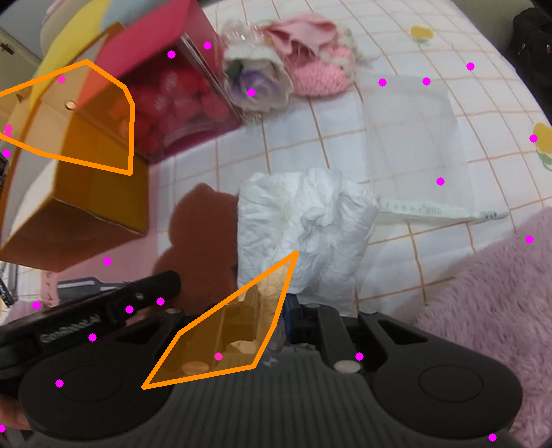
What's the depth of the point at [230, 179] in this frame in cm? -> Relative to the camera, the point at [230, 179] sits at a depth of 22.4 cm.
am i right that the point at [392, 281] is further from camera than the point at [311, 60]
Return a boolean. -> false
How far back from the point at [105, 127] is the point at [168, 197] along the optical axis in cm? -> The point at [168, 197] sits deeper in the scene than the point at [105, 127], by 5.2 cm.
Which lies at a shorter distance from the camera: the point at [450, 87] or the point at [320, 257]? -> Of the point at [450, 87] and the point at [320, 257], the lower depth value goes to the point at [320, 257].
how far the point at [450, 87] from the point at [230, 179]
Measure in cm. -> Between the point at [450, 87] and the point at [230, 179], the distance is 23.9 cm.
